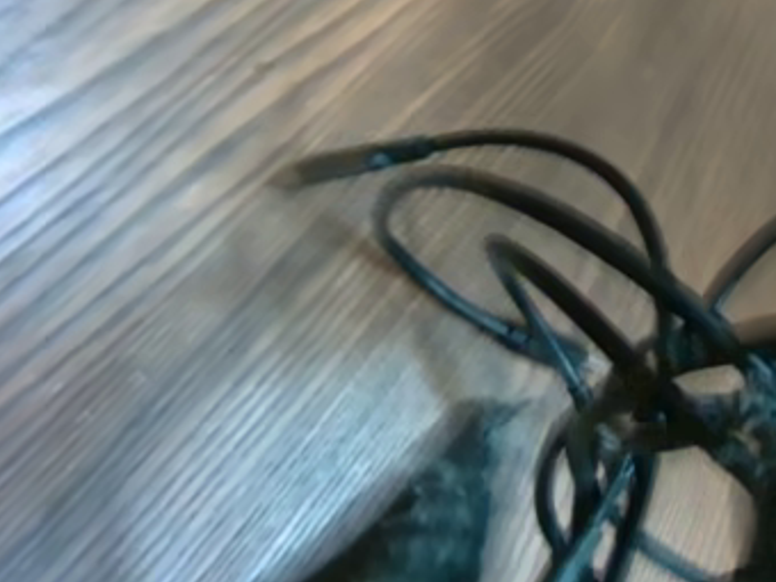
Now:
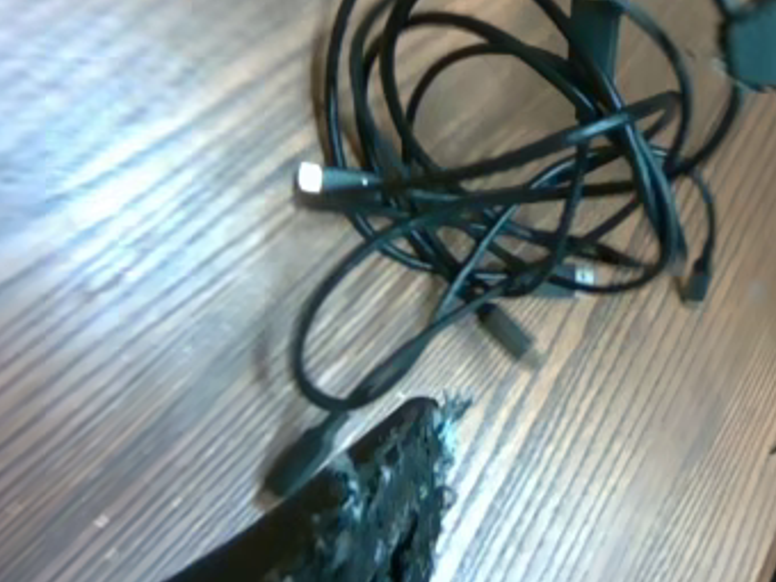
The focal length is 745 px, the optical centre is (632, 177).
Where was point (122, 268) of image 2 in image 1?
out of view
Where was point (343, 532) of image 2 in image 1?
on the gripper
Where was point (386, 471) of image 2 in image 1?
on the gripper
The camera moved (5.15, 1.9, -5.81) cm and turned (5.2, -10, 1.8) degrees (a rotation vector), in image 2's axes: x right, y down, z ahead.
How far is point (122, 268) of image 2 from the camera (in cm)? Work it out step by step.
Match in image 1: out of view, so can't triangulate
Estimated depth ≈ 23.6 cm
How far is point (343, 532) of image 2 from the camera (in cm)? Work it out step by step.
Match in image 1: it moves with the camera, so can't triangulate
Estimated depth ≈ 6.3 cm
